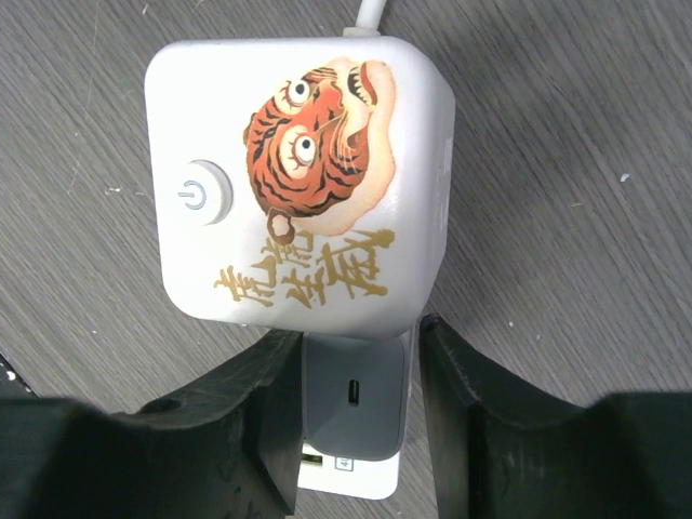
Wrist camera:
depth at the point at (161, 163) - 0.093 metres.
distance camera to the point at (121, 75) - 0.186 metres.
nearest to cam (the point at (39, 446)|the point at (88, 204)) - The point at (39, 446).
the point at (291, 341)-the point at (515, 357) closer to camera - The point at (291, 341).
